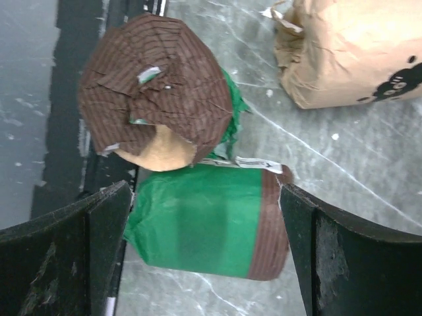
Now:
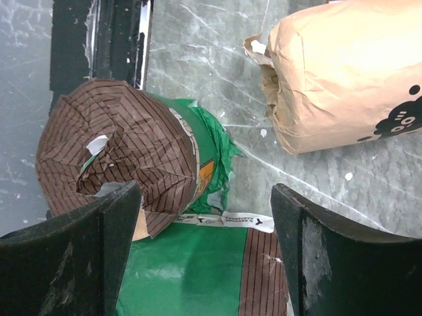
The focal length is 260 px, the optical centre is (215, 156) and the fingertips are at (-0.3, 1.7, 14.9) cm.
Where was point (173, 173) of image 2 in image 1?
[220, 107]
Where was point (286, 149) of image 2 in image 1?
[299, 103]
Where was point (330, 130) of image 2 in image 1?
[343, 87]
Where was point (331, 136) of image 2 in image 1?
[342, 93]
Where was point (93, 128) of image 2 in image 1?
[146, 59]
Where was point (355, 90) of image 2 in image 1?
[371, 54]
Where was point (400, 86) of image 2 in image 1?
[403, 55]
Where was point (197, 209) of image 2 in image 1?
[209, 156]
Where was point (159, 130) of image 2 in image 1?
[210, 68]
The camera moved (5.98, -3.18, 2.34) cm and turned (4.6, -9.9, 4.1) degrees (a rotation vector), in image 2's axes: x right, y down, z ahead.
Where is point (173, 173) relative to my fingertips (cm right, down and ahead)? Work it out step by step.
Match in image 1: (220, 107)
Lens distortion: small
With the camera's turn undone = (220, 107) rotated by (-4.6, 9.9, -4.1) degrees = (262, 126)
Parallax in x = 262 − 173 = 89 px
Pixels from centre = 262 − 215 = 47 px
Depth = (focal length × move right − pixels from centre × move ahead) ÷ parallax = (260 × 5.98 − 47 × 2.34) ÷ 89 = (1554.8 − 109.98) ÷ 89 = 1444.82 ÷ 89 = 16.2 cm
Right of the camera = (x − centre x) × depth ÷ focal length = (173 − 215) × 16.2 ÷ 260 = -2.6 cm
Down from the camera = (y − centre y) × depth ÷ focal length = (173 − 156) × 16.2 ÷ 260 = 1.1 cm
From the fingertips = (right, down, depth) − fingertips = (-2.6, 1.1, 16.2) − (-0.3, 1.7, 14.9) = (-2.3, -0.6, 1.3) cm
Would closing now pinch that exact spot? maybe
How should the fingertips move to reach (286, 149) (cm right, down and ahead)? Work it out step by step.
Match in image 1: (299, 103)
Lens distortion: small
With the camera's turn undone = (299, 103) rotated by (-4.6, 9.9, -4.1) degrees = (347, 114)
Parallax in x = 347 − 286 = 61 px
Pixels from centre = 347 − 215 = 132 px
Depth = (focal length × move right − pixels from centre × move ahead) ÷ parallax = (260 × 5.98 − 132 × 2.34) ÷ 61 = (1554.8 − 308.88) ÷ 61 = 1245.92 ÷ 61 = 20.4 cm
Right of the camera = (x − centre x) × depth ÷ focal length = (286 − 215) × 20.4 ÷ 260 = 5.6 cm
Down from the camera = (y − centre y) × depth ÷ focal length = (149 − 156) × 20.4 ÷ 260 = -0.5 cm
From the fingertips = (right, down, depth) − fingertips = (5.6, -0.5, 20.4) − (-0.3, 1.7, 14.9) = (5.9, -2.2, 5.5) cm
Would closing now pinch that exact spot? no
